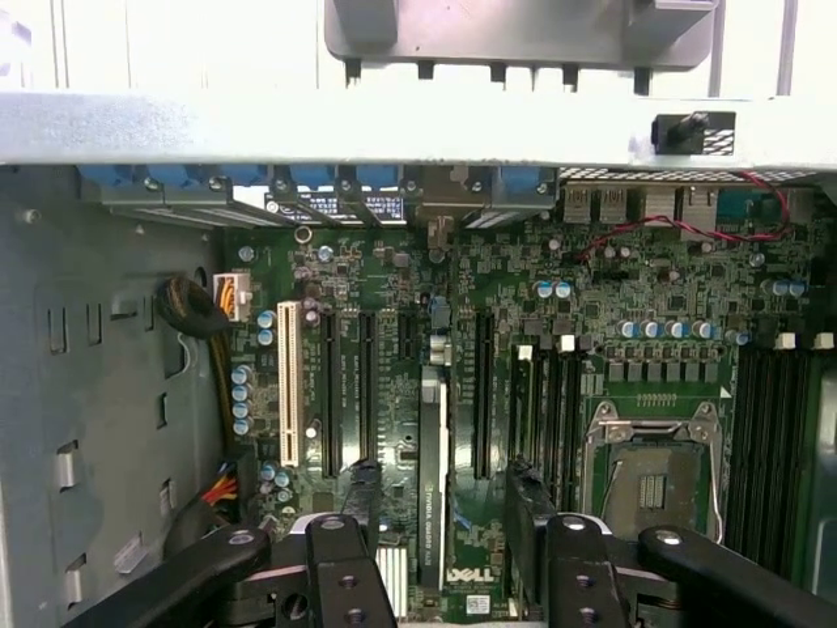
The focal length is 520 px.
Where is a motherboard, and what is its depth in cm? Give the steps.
Pixel: (547, 349)
Edge pixels: (237, 439), (792, 376)
Apparent size = √((792 - 237)² + (439 - 376)²) = 559 px
Actual size ≈ 30.2 cm
Distance from the camera = focal length · actual size / apparent size = 520 · 30.2 / 559 = 28.1 cm
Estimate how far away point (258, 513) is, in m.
0.278
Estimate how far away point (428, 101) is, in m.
0.118
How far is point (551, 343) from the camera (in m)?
0.258
